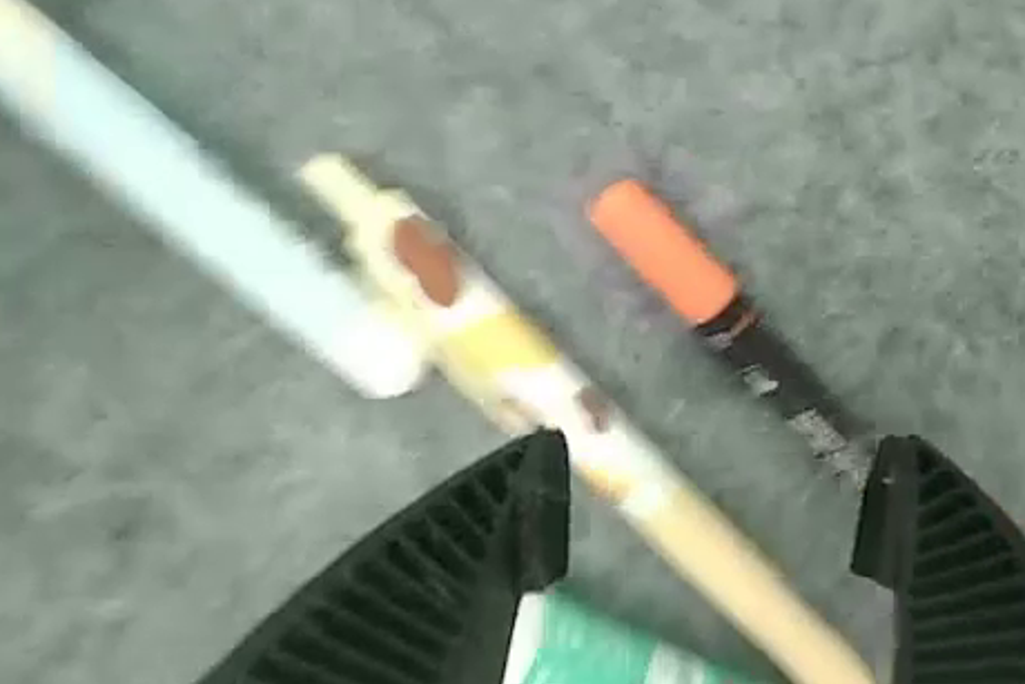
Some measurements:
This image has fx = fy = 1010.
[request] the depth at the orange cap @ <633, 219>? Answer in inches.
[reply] ~6.9 inches
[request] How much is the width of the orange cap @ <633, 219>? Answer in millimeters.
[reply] ~11 millimeters
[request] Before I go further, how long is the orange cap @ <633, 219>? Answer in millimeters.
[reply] ~30 millimeters
